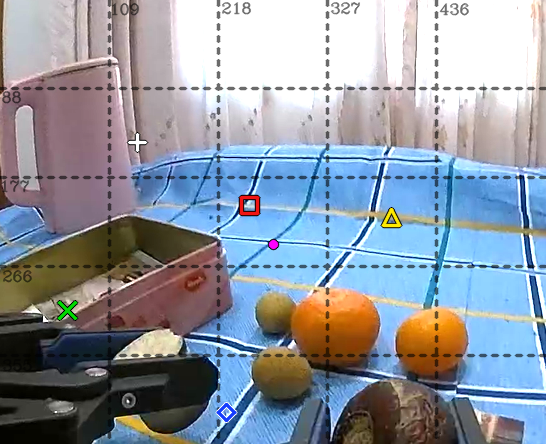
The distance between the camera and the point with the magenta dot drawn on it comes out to 405 mm.
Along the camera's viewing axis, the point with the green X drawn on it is 321 mm out.
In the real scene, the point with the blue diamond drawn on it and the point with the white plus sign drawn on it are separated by 1083 mm, point to point.
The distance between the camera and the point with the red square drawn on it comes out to 508 mm.
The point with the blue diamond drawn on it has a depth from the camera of 198 mm.
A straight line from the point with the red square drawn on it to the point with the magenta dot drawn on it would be 115 mm long.
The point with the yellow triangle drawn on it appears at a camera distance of 428 mm.
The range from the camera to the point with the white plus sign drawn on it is 1171 mm.
